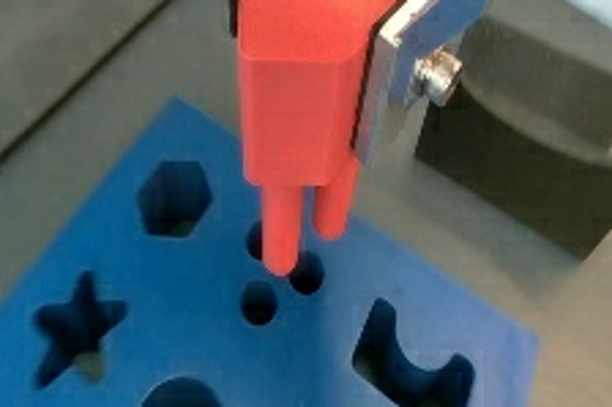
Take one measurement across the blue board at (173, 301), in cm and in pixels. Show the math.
Physical size ≈ 23.5 cm
Edge pixels: (6, 301), (482, 301)
Size in the image = 482 - 6 = 476 px
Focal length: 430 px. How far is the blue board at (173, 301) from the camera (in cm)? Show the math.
Depth = focal length * physical size / size in the image = 430 * 23.5 / 476 = 21.2 cm
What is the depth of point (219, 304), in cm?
21.0
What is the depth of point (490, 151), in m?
0.274
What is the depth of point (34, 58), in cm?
33.0
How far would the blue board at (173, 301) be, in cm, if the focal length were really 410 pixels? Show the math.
Depth = focal length * physical size / size in the image = 410 * 23.5 / 476 = 20.2 cm
